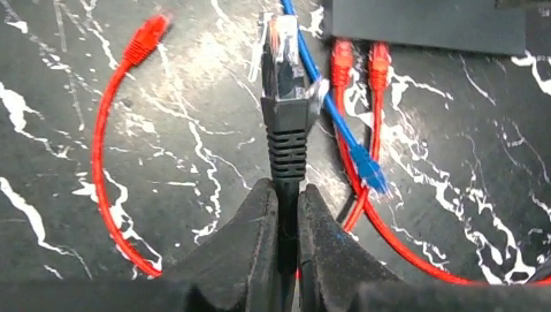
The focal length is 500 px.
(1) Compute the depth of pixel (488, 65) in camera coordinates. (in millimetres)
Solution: 395 mm
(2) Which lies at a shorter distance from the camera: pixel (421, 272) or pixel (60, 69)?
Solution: pixel (60, 69)
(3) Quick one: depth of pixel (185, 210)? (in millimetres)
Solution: 347 mm
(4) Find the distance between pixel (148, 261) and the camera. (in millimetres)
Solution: 342 mm
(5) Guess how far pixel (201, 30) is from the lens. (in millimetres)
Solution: 348 mm
